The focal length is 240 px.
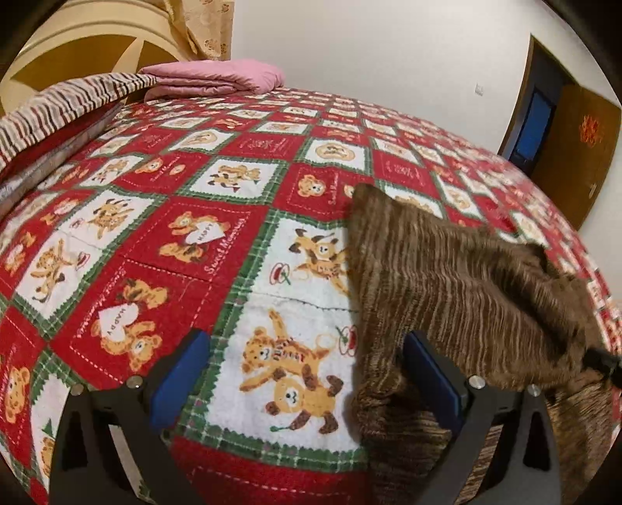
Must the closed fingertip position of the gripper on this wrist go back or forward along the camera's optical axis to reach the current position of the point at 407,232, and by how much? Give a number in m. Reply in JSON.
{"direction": "forward", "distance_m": 0.032}

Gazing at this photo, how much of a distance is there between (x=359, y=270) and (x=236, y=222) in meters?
0.096

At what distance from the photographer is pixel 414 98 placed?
134.1 cm

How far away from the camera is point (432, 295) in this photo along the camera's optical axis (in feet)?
0.408

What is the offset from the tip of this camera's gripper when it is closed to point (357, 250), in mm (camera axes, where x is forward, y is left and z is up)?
(22, -36, 44)

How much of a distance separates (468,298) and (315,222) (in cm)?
12.5

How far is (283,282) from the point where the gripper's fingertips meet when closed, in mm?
28

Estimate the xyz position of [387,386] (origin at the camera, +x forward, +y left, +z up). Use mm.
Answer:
(90, -37, -54)

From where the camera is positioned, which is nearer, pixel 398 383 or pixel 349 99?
pixel 398 383

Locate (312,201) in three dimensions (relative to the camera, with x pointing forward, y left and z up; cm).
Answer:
(20.4, -0.8, 5.6)

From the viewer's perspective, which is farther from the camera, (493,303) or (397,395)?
(493,303)

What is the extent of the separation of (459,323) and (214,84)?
86.1 cm

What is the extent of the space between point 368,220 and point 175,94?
0.850 metres

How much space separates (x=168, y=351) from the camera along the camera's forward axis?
0.098m

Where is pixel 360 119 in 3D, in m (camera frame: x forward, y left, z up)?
(0.505, -0.144, 0.364)

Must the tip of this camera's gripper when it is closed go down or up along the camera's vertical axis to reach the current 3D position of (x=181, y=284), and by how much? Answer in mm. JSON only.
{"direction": "up", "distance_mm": 23}

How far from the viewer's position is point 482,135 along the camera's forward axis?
1.417m

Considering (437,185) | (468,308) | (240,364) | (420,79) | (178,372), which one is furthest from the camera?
(420,79)

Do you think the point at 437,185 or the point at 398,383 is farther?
the point at 437,185

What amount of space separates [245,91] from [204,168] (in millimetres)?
594

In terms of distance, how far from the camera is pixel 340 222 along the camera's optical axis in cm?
18.7

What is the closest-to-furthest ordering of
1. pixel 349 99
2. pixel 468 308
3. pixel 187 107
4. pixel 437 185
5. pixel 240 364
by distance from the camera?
1. pixel 240 364
2. pixel 468 308
3. pixel 437 185
4. pixel 187 107
5. pixel 349 99

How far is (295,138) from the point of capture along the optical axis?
1.012 ft

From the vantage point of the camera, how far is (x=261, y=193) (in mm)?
204

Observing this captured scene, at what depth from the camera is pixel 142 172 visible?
0.694 ft

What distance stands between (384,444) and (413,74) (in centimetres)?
201.6

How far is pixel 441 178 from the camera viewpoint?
12.80 inches
